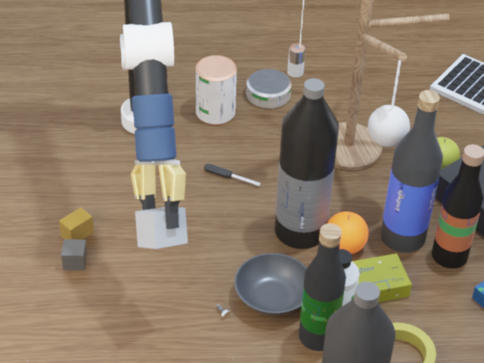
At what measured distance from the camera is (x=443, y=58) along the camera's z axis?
7.139 feet

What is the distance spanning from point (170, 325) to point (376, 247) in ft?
1.228

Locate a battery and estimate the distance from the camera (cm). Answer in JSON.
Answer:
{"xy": [296, 60], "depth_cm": 172.8}

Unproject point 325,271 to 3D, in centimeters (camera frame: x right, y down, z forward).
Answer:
(11.8, 12.7, 152.9)

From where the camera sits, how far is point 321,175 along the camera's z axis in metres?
1.680

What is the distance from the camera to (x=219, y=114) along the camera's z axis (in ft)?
6.524

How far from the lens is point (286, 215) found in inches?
68.84

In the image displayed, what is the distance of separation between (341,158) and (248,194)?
0.186 meters

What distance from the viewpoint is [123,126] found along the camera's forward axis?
199.1 centimetres

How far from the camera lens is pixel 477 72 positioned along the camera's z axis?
2119 mm

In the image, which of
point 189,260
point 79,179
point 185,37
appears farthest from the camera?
point 185,37

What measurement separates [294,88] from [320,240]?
0.645 m

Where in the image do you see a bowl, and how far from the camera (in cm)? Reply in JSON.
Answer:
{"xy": [271, 283], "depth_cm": 172.6}

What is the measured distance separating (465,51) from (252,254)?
2.347 ft

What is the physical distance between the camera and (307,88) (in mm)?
1598

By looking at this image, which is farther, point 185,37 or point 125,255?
point 185,37

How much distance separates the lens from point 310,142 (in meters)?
1.627

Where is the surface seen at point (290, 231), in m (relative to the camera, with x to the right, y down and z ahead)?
(0.080, 0.082, 1.766)

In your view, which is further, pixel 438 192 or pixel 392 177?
pixel 438 192
